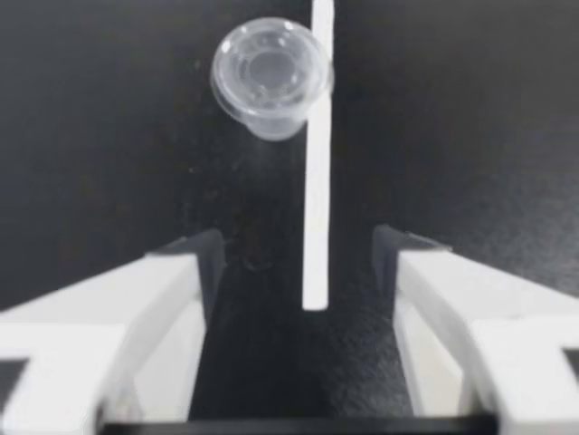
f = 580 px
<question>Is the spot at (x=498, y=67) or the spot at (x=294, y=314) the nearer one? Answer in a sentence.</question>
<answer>That would be the spot at (x=294, y=314).</answer>
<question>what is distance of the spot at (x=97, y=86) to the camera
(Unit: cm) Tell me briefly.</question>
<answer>Estimated at 24.8 centimeters.</answer>
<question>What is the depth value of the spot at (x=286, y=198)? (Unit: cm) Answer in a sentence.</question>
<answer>I'd estimate 23.0 centimeters.</answer>
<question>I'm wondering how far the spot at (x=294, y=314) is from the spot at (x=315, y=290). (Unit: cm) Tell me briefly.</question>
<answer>~1.2 centimeters</answer>
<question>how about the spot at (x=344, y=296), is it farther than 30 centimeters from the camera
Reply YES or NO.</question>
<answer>NO.</answer>
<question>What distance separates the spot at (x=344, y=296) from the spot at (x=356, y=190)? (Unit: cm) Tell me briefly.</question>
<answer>Roughly 4.4 centimeters.</answer>
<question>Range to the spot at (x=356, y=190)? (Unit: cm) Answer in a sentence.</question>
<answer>I'd estimate 23.1 centimeters.</answer>
